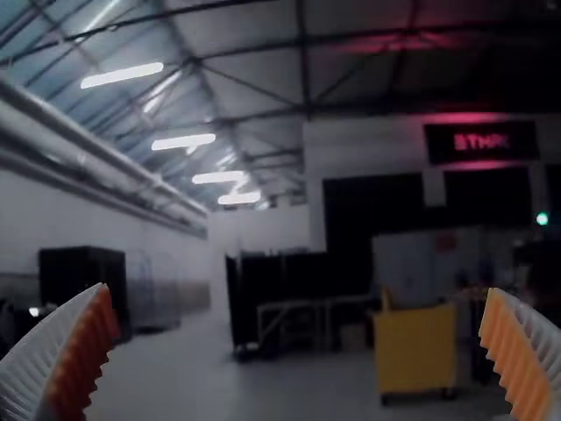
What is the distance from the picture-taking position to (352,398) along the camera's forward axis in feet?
14.976

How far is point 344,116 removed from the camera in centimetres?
760.4

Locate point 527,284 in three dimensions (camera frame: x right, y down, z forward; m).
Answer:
(1.708, 0.496, 3.285)

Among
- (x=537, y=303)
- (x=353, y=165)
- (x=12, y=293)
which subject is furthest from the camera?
(x=353, y=165)

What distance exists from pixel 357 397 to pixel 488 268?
268.0 centimetres

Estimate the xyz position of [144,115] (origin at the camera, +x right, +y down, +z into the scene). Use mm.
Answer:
(-2587, -1699, 7395)

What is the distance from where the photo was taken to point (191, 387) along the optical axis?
5056 mm

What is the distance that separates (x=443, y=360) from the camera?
4.355m

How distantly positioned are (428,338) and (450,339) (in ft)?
0.736

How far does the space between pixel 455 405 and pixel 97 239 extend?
641.0 cm

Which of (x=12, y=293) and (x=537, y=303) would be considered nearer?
(x=537, y=303)

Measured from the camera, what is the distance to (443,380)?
434.5 centimetres

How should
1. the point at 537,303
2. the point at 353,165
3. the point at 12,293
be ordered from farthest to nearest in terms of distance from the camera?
the point at 353,165 > the point at 12,293 > the point at 537,303

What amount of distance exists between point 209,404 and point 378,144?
4.606 m

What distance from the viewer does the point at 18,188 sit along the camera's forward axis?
5677 millimetres

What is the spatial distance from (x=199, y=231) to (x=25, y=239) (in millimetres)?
4544

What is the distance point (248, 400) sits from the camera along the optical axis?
462.9 centimetres

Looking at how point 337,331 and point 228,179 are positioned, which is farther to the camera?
point 228,179

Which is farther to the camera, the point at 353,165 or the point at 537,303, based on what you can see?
the point at 353,165

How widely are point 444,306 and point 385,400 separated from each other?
110.4 cm

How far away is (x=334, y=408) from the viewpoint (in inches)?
169.72

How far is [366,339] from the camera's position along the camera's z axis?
672.2cm

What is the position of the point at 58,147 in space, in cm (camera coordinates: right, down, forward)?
(-370.3, -108.4, 640.4)
